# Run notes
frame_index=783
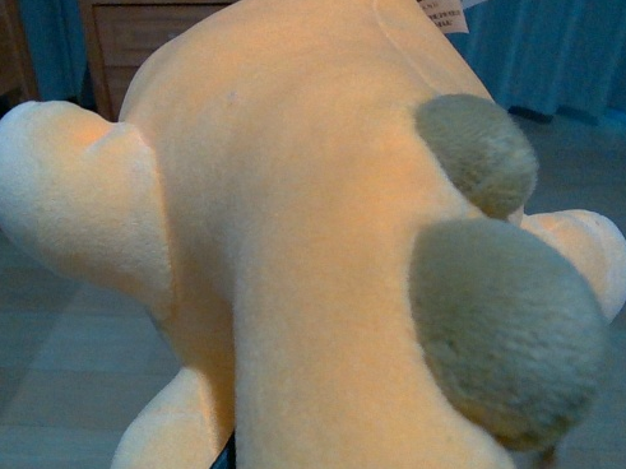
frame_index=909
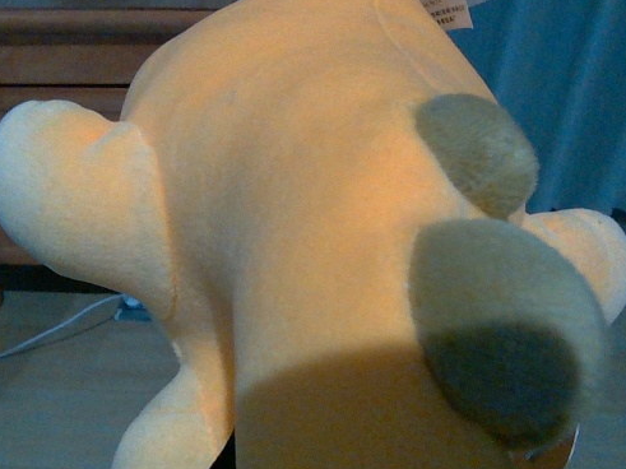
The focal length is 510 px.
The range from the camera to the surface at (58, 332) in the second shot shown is 83 centimeters.
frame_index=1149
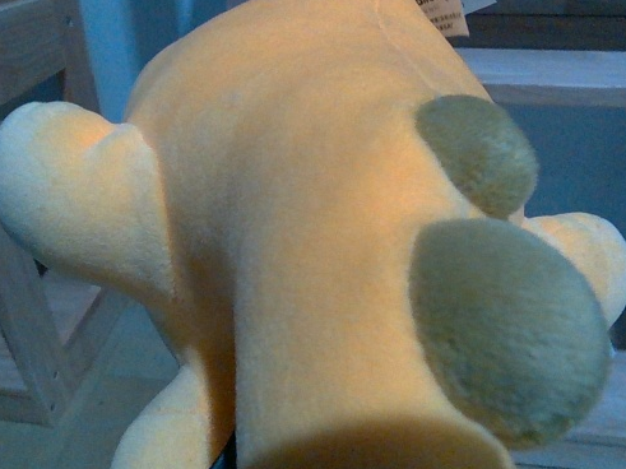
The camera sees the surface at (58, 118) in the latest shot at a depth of 12 centimeters.
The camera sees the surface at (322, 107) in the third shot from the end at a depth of 8 centimeters.
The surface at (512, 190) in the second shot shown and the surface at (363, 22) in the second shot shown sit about 7 centimeters from each other.
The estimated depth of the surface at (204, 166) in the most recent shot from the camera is 10 centimeters.
